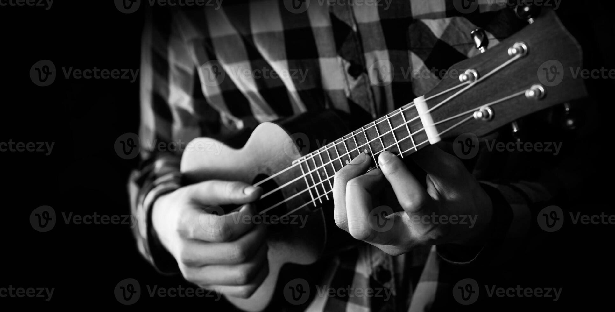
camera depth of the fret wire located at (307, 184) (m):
0.415
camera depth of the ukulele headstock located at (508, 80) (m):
0.303
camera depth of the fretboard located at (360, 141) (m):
0.368
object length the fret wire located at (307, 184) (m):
0.044
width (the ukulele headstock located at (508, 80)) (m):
0.063
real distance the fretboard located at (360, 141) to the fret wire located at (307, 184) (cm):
7.4
